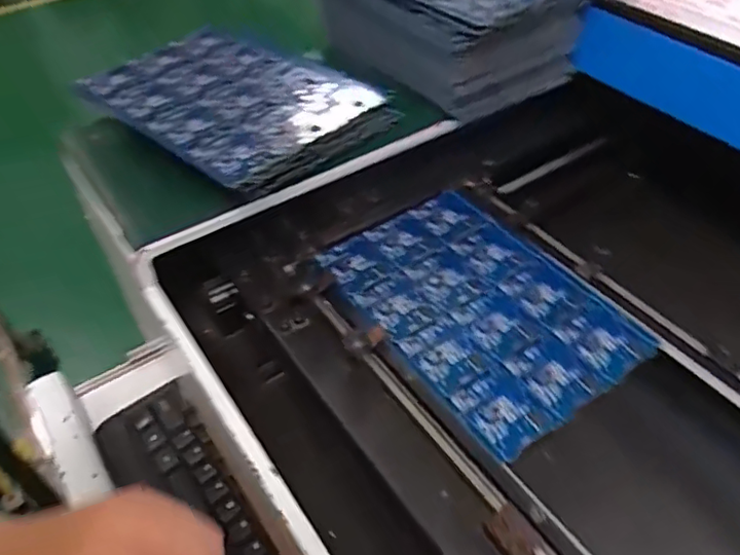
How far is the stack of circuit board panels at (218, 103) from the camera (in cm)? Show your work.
Opposite edges: (76, 81), (401, 116)
True span ≈ 24.5 cm
Span in pixels = sqrt((401 - 76)^2 + (116 - 81)^2) = 327 px
Focal length ≈ 610 px
Distance from the camera = focal length * true span / span in pixels = 610 * 24.5 / 327 = 45.7 cm
